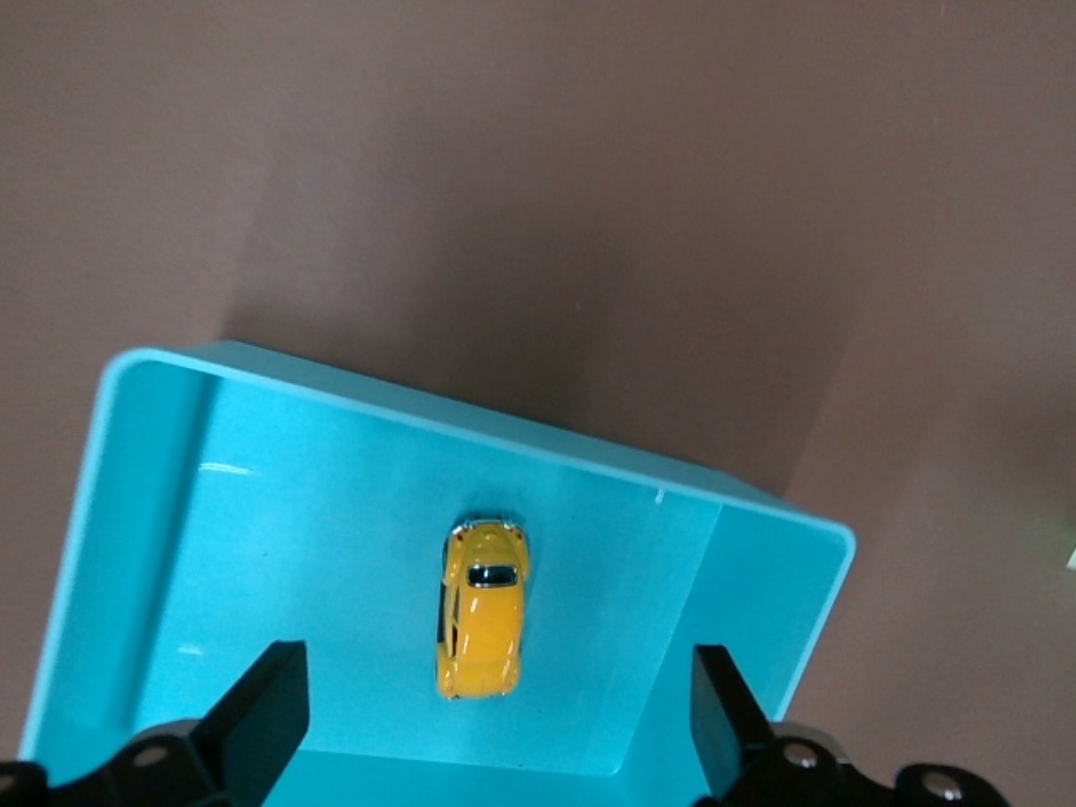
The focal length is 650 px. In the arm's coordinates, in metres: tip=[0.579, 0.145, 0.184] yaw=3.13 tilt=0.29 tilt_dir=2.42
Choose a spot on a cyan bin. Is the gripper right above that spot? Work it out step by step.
Cyan bin: at (152, 486)
Where the gripper would land: (441, 432)
Error right in the picture ≈ -0.130 m
Error up in the picture ≈ -0.002 m
Picture right, in the arm's axes = (cos(yaw), sin(yaw)) = (cos(3.13), sin(3.13)) = (-1.000, 0.012)
Picture up, in the arm's axes = (-sin(yaw), cos(yaw)) = (-0.012, -1.000)
Move = error right × picture right + error up × picture up = -0.130 × (-1.000, 0.012) + (-0.002) × (-0.012, -1.000) = (0.130, 0.000) m
Goal = tip + move = (0.579, 0.145) + (0.130, 0.000) = (0.709, 0.145) m
Length of the move = √(0.130² + 0.000²) = 0.130 m
Lined up (within 0.02 m)? 0.130 ≥ 0.02, so no
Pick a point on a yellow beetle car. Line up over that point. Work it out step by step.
Yellow beetle car: at (483, 609)
Where the gripper would land: (441, 432)
Error right in the picture ≈ 0.013 m
Error up in the picture ≈ -0.086 m
Picture right, in the arm's axes = (cos(yaw), sin(yaw)) = (cos(3.13), sin(3.13)) = (-1.000, 0.012)
Picture up, in the arm's axes = (-sin(yaw), cos(yaw)) = (-0.012, -1.000)
Move = error right × picture right + error up × picture up = 0.013 × (-1.000, 0.012) + (-0.086) × (-0.012, -1.000) = (-0.012, 0.086) m
Goal = tip + move = (0.579, 0.145) + (-0.012, 0.086) = (0.567, 0.231) m
Length of the move = √((-0.012)² + 0.086²) = 0.087 m
Lined up before moving (within 0.02 m)? 0.087 ≥ 0.02, so no
